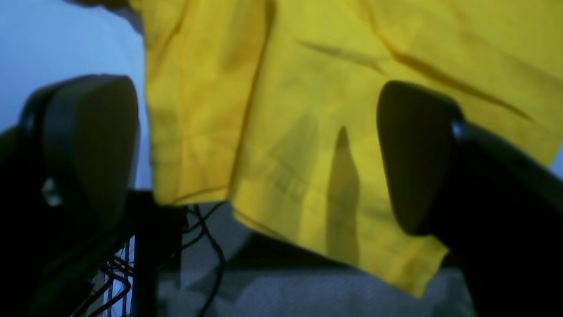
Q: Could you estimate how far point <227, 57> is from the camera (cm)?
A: It's 13.1 centimeters away.
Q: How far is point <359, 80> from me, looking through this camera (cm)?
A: 13.7 centimeters, roughly.
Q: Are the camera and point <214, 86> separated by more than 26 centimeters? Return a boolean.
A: False
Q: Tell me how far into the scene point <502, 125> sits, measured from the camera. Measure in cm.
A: Maybe 15.2 centimeters.
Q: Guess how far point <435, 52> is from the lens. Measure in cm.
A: Approximately 14.5 centimeters.
